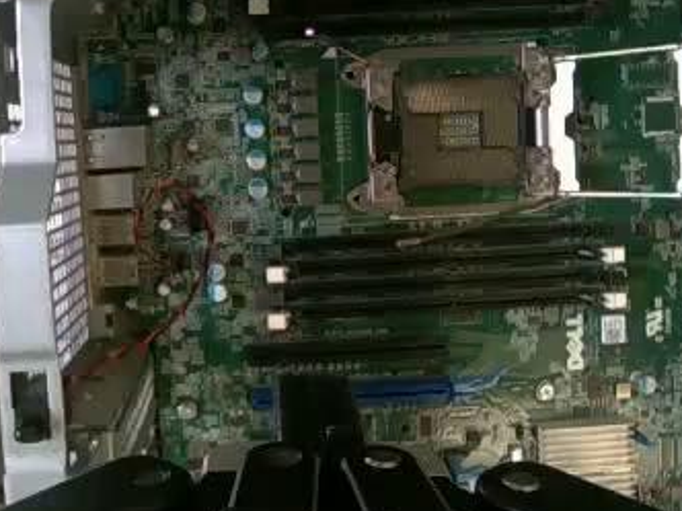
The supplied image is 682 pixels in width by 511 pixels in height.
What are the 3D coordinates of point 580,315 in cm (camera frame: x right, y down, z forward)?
(10.7, 2.6, 38.3)

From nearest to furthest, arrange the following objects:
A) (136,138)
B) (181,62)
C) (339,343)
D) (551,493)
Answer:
(551,493)
(136,138)
(181,62)
(339,343)

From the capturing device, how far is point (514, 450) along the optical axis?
38.6cm

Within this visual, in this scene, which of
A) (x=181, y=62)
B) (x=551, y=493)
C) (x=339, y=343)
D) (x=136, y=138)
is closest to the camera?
(x=551, y=493)

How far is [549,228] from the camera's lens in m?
0.372

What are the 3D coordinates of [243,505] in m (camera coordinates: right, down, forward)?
(-0.012, 0.030, 0.099)

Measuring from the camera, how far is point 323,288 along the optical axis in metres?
0.365

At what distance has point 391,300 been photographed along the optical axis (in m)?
0.370

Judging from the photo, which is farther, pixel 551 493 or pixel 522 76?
pixel 522 76

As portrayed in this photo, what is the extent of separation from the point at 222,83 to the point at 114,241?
84 mm

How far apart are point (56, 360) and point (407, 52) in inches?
8.46

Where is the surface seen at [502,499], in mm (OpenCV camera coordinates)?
(20, 31, 107)

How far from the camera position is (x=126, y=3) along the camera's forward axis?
0.342 meters

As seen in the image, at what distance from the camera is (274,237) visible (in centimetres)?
36.2

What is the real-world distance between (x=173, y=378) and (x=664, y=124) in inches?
9.80

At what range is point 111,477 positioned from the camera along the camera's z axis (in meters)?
0.105

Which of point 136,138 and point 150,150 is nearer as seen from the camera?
point 136,138

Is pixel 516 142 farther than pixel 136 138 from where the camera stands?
Yes

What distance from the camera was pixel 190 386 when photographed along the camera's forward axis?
36.9 centimetres

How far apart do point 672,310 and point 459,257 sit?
0.333 feet

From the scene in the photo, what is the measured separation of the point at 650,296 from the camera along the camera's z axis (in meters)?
0.385

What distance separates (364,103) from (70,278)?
149mm

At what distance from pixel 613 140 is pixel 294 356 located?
6.78 inches
